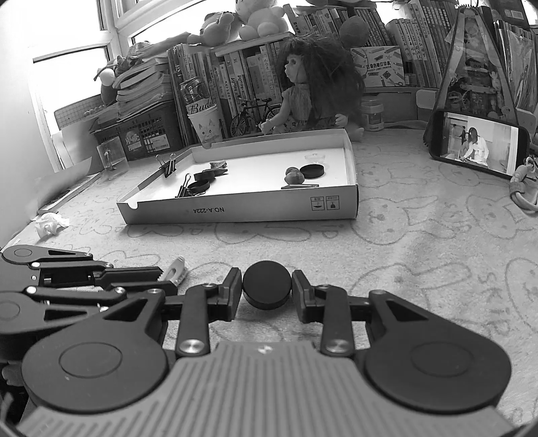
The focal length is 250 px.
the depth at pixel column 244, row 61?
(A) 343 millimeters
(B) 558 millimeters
B
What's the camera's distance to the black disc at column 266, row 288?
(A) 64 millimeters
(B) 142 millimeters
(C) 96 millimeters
B
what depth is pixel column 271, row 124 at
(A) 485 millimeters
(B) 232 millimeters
A
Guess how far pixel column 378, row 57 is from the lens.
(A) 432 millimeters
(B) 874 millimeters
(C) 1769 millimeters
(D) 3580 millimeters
A
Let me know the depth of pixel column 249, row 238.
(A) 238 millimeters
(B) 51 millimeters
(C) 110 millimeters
A
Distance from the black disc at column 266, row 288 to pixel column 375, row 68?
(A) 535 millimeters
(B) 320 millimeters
A
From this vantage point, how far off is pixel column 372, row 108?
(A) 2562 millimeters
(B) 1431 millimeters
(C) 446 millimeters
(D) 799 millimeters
C
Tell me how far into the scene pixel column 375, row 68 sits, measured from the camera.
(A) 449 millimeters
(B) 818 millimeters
A
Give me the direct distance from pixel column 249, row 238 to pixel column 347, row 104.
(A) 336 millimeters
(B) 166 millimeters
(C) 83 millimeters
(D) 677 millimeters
A
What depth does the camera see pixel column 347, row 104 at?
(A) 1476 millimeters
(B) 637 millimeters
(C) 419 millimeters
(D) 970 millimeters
C
